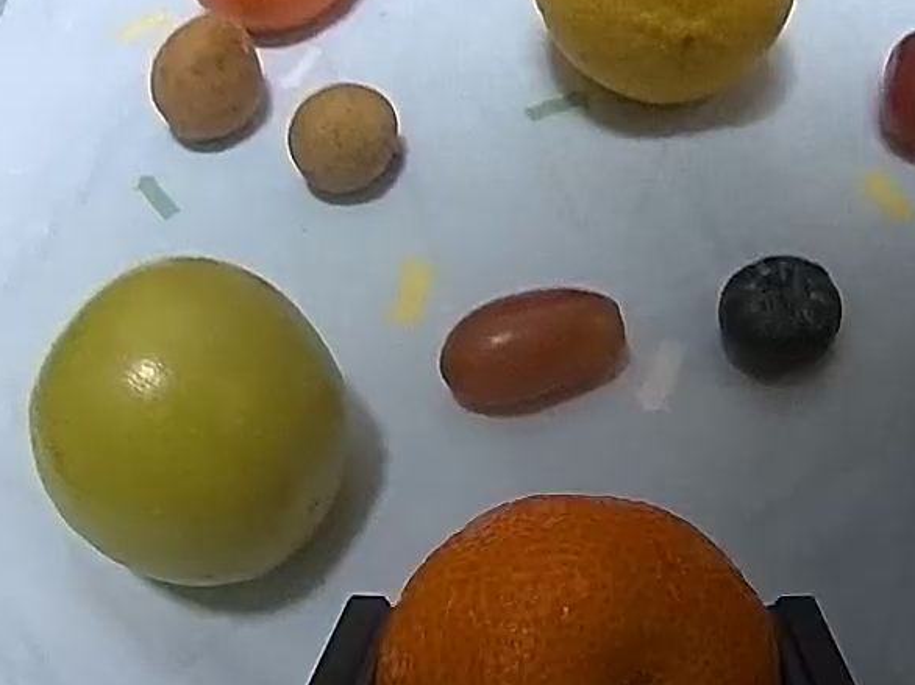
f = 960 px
Where, left or right, would the dark berry be in a left-right mirrored copy of the picture? Left
A gripper sweeps horizontally across the image from the left edge to the right edge. Which does it pass first, the green fruit seen at (x=186, y=423) or the dark berry? The green fruit
